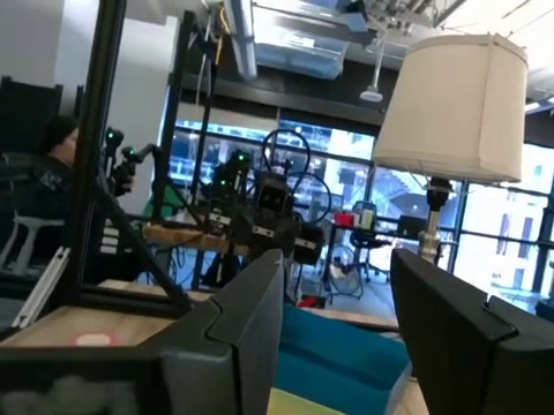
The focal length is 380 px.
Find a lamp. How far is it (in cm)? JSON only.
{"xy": [451, 136], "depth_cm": 55.3}
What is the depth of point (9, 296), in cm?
69.0
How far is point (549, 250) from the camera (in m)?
4.03
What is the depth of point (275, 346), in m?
0.09
